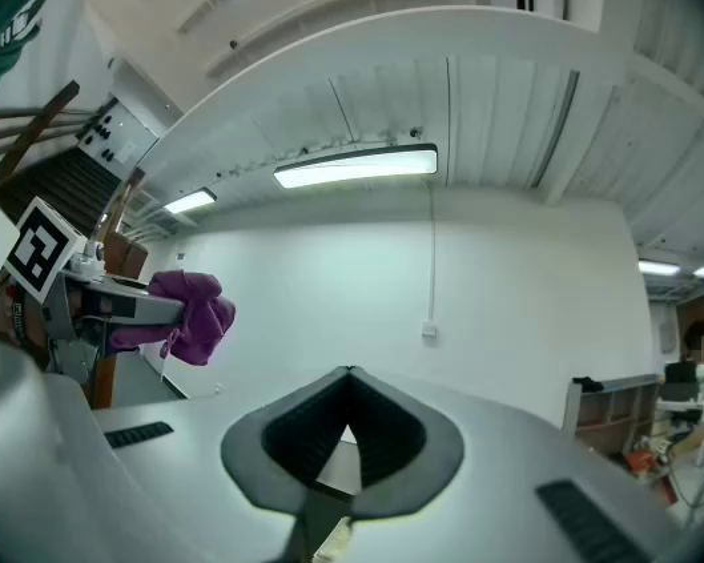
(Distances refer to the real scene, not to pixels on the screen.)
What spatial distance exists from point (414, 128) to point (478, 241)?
920mm

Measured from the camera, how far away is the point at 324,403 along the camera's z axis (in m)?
0.087

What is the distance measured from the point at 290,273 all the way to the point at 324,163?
0.982m

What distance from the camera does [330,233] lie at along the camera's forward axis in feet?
5.779

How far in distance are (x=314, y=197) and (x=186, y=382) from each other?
100.82 inches

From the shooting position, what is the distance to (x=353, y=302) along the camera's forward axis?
1476 mm

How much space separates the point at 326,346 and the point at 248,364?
795 mm

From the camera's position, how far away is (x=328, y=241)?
1.742 m

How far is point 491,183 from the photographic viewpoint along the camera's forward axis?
1401 millimetres

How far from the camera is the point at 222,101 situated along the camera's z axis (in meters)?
1.044

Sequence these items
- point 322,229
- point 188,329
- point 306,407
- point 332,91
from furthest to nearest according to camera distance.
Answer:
1. point 322,229
2. point 332,91
3. point 188,329
4. point 306,407

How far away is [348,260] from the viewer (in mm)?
1611

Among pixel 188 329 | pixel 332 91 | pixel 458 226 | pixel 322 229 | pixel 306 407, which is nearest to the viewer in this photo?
pixel 306 407

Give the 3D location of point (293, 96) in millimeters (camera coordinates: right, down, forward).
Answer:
(-393, -1253, 1031)

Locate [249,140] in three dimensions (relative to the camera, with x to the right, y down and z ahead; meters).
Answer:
(-0.893, -1.227, 1.411)

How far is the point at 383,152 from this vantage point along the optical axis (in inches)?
40.96

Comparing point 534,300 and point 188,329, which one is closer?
point 188,329

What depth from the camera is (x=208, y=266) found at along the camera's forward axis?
2.263 metres

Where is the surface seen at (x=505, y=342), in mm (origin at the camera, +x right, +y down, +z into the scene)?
(945, 386, 1059)

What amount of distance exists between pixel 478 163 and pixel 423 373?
157.6 cm

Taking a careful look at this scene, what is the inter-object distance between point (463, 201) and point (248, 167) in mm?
2056

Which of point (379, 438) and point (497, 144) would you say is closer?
point (379, 438)
